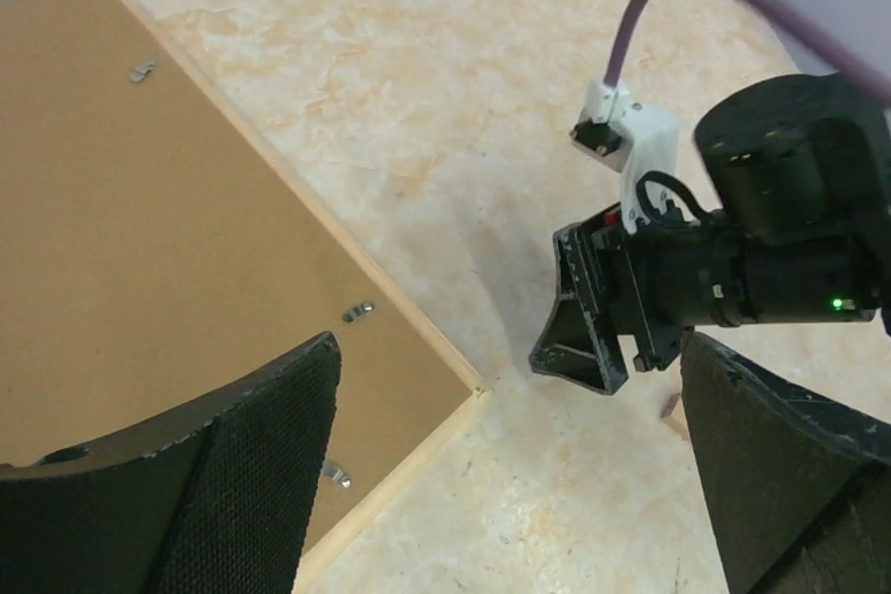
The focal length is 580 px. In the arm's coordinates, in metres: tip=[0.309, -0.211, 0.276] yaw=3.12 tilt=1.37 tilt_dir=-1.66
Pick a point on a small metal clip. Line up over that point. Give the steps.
Small metal clip: pixel (364, 309)
Spot straight below the gripper: (377, 479)
Error right in the picture ≈ -0.021 m
Error up in the picture ≈ 0.110 m
Picture right, in the arm's axes = (cos(yaw), sin(yaw)) = (cos(3.12), sin(3.12)) = (-1.000, 0.022)
Picture up, in the arm's axes = (-sin(yaw), cos(yaw)) = (-0.022, -1.000)
Move = error right × picture right + error up × picture up = -0.021 × (-1.000, 0.022) + 0.110 × (-0.022, -1.000) = (0.019, -0.110) m
Target = tip + move = (0.309, -0.211) + (0.019, -0.110) = (0.328, -0.321) m
Length of the move = √(0.019² + (-0.110)²) = 0.112 m
Lined up to begin with (within 0.02 m)? 0.112 ≥ 0.02, so no
